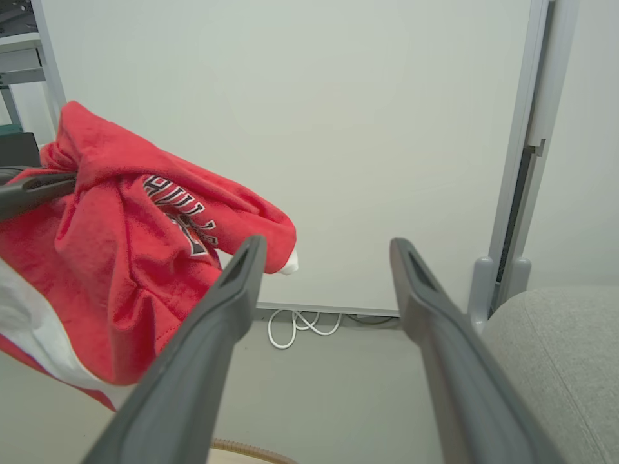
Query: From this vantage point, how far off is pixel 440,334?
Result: 2.7 in.
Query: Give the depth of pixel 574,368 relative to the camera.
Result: 11.1 in.
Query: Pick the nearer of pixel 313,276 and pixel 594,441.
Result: Pixel 594,441.
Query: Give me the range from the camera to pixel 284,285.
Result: 32.4 in.
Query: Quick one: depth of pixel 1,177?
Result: 6.9 in.
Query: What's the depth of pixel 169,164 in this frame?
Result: 6.4 in.
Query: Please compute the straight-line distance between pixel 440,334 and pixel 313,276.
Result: 28.8 in.
